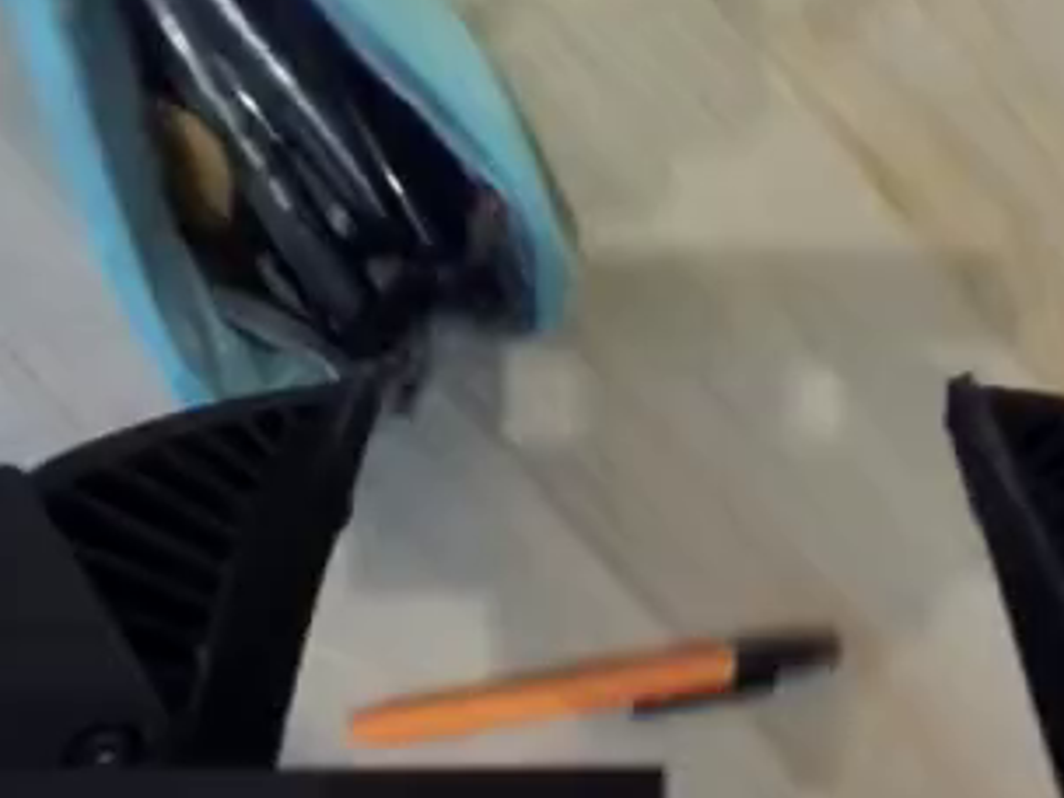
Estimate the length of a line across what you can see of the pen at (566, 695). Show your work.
Actual size ~ 14.6 cm
Endpoints: (350, 731), (837, 650)
Apparent size = sqrt((837 - 350)**2 + (731 - 650)**2) = 494 px
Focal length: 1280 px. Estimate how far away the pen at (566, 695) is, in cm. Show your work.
Depth = focal length * actual size / apparent size = 1280 * 14.6 / 494 = 37.8 cm
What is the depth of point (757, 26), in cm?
37.9
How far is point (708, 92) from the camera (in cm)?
37.8
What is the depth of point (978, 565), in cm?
39.5
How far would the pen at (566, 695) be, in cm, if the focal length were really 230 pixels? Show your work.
Depth = focal length * actual size / apparent size = 230 * 14.6 / 494 = 6.8 cm
